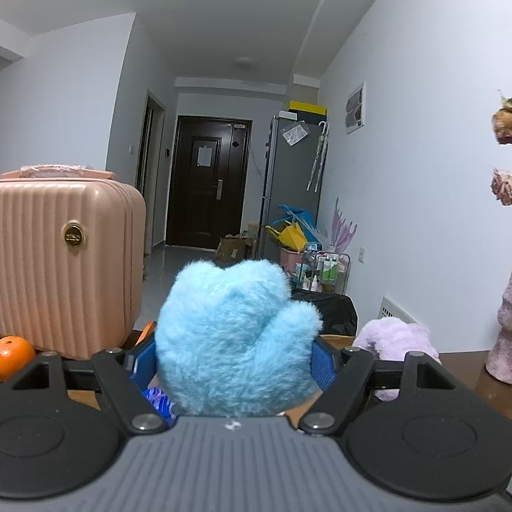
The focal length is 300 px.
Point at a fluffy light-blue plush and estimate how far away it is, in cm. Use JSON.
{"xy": [232, 335], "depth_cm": 12.5}
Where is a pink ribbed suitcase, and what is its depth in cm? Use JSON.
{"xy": [43, 264], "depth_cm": 29.8}
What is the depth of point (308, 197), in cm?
283.0
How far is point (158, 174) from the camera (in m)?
3.850
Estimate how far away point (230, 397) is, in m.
0.122
